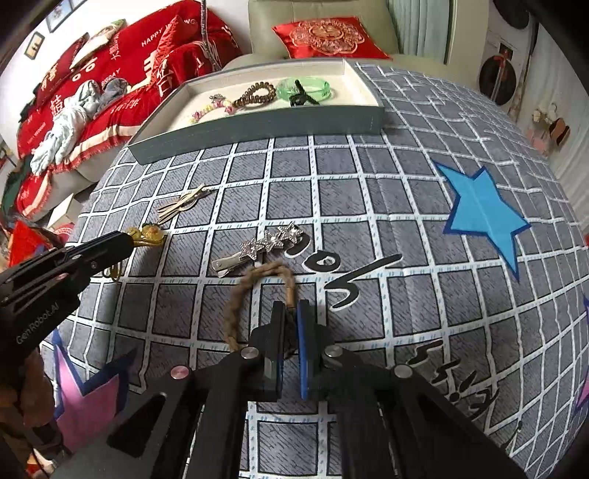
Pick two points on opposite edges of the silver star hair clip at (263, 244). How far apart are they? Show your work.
Real span ≈ 6.3 cm
Edges: (212, 268), (299, 228)
Span in pixels = √((299 - 212)² + (268 - 228)²) = 96 px
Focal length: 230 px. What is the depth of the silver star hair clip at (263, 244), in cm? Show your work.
Depth = focal length · real span / span in pixels = 230 · 6.3 / 96 = 15.1 cm
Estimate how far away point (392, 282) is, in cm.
12.9
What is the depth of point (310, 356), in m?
0.070
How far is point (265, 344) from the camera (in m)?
0.078
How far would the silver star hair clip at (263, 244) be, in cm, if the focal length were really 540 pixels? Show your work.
Depth = focal length · real span / span in pixels = 540 · 6.3 / 96 = 35.4 cm
